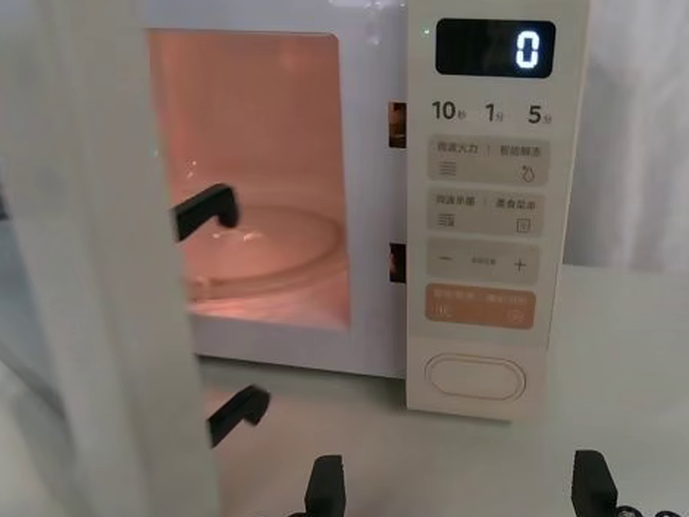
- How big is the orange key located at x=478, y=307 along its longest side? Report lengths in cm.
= 5.7
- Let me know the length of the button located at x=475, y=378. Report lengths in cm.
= 5.7
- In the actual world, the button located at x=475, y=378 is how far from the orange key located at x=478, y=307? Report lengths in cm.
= 4.5
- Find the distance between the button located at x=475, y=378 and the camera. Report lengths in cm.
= 32.9
